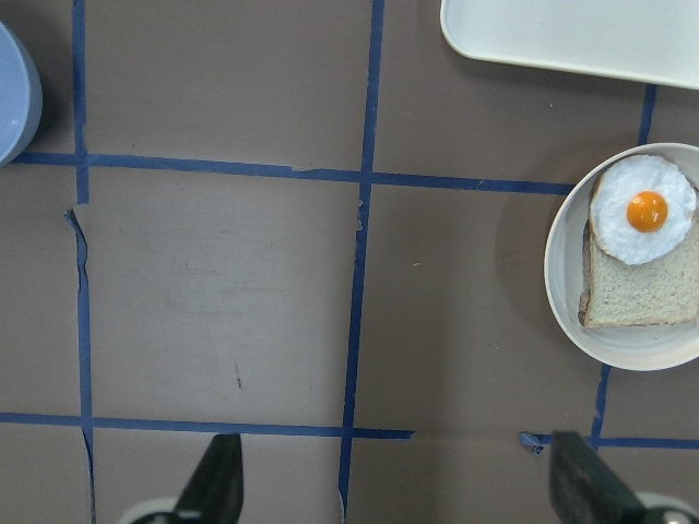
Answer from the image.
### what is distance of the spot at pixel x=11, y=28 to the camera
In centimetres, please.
40.5 centimetres

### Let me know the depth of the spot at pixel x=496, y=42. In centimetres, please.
42.2 centimetres

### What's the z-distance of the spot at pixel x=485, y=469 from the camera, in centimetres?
49.1 centimetres

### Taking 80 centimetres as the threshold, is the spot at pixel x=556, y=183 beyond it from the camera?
no

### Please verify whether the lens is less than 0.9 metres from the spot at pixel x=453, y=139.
yes

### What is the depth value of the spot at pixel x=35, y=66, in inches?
16.2 inches

